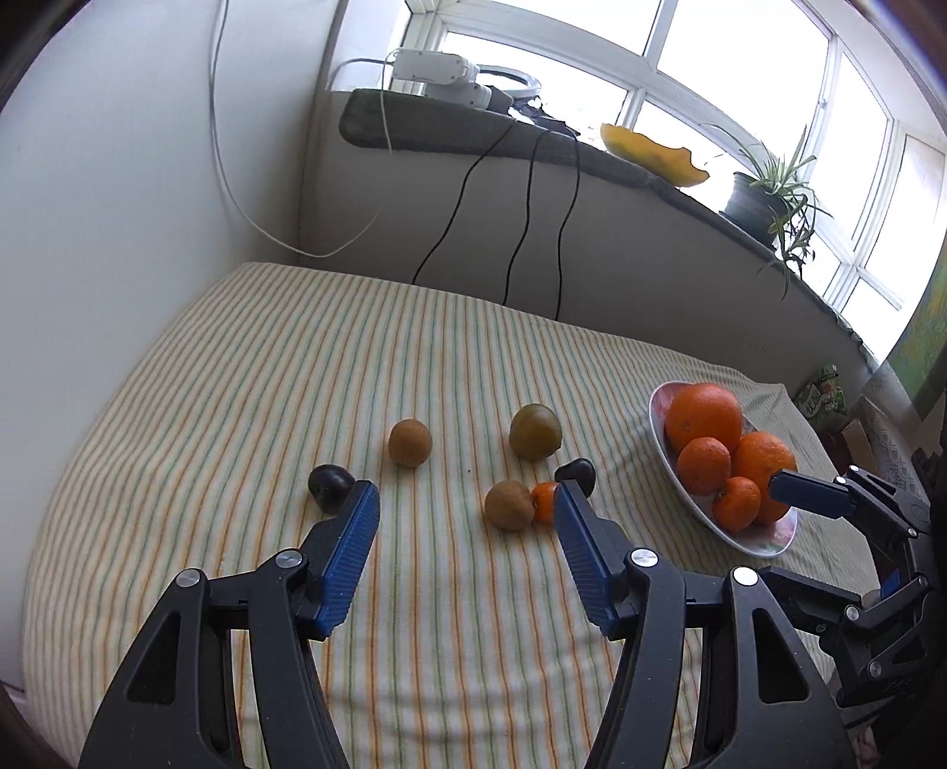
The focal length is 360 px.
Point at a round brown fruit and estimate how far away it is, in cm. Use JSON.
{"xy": [534, 428], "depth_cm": 21.4}
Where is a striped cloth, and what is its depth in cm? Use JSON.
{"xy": [468, 655], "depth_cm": 12.8}
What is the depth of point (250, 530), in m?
0.14
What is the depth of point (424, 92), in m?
0.39
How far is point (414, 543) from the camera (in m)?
0.16
